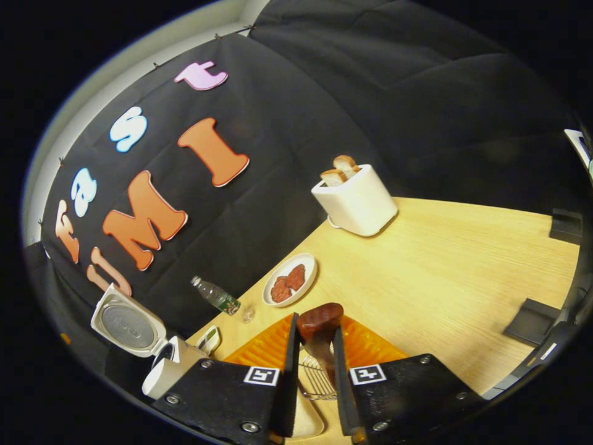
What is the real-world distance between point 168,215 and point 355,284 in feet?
2.28

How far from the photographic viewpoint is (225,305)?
50.1cm

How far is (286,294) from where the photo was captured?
49.5 cm

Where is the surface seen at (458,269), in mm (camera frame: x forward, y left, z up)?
(222, -250, -83)

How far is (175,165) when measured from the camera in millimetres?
618

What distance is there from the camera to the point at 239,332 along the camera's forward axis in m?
0.50

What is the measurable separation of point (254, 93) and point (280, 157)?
34.7 centimetres

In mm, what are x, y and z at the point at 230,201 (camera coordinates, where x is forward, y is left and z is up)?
(693, 242, 89)

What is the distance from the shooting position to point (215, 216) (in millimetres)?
691

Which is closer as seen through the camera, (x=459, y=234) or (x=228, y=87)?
(x=459, y=234)

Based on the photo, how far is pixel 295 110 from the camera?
0.67 meters

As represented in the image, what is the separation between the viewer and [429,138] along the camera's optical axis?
0.49 meters

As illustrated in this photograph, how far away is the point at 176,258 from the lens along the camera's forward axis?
679 mm

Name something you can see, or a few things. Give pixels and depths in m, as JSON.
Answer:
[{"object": "wooden spoon", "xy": [320, 324], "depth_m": 0.100}]

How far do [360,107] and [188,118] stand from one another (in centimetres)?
66.9

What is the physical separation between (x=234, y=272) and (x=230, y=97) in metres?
0.80

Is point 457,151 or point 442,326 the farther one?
point 457,151
